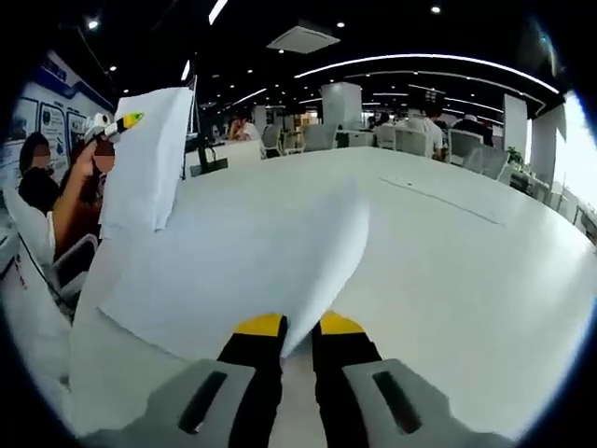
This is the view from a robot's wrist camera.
How far is the single white sheet seen at (x=233, y=261) located from the point at (x=153, y=273)?
A. 17.9 cm B. 9.4 cm C. 2.6 cm D. 4.9 cm
Answer: B
Depth reading at the single white sheet seen at (x=233, y=261)?
A. 10.9 cm B. 49.8 cm C. 30.0 cm D. 18.0 cm
Answer: D
Find the distance between the point at (x=153, y=273) and the camera.
A. 16.1 cm B. 11.1 cm
Answer: A
Determine whether the point at (x=401, y=216) is located at a distance greater than 52 cm from the camera.
A. No B. Yes
Answer: A
How far away from the viewer does the point at (x=252, y=175) sit?
A. 30.5 cm B. 50.2 cm
Answer: B
Would you say the point at (x=278, y=268) or the point at (x=409, y=148) is farther from the camera?
A. the point at (x=409, y=148) B. the point at (x=278, y=268)
Answer: A
